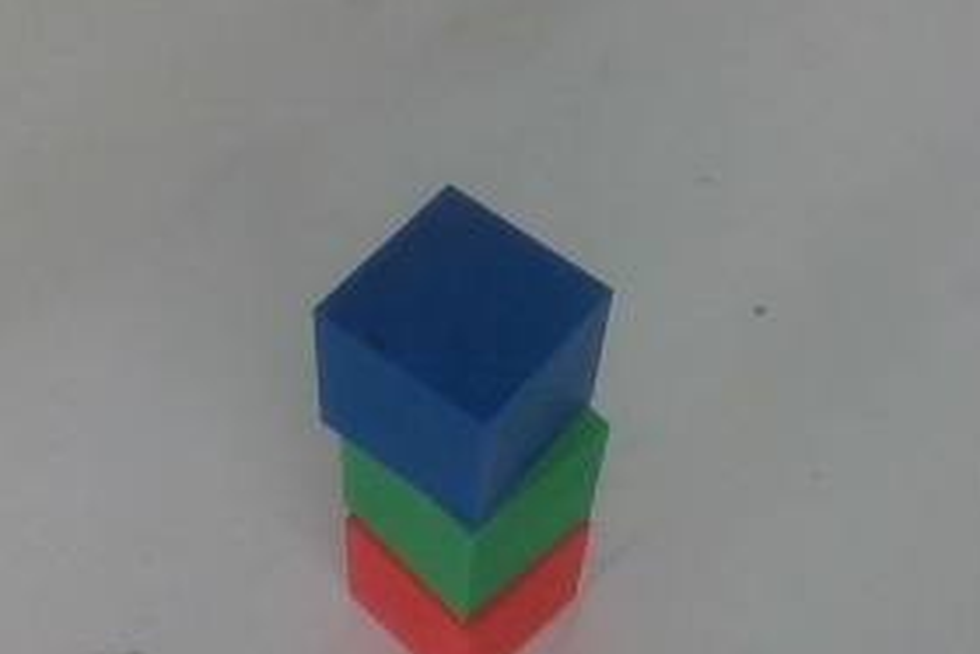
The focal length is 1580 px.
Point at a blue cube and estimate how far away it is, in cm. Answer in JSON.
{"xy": [456, 327], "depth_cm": 35.8}
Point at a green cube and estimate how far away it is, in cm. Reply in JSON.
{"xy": [463, 561], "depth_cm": 40.4}
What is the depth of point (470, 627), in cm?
43.9
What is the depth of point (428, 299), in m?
0.361
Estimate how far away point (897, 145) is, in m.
0.625
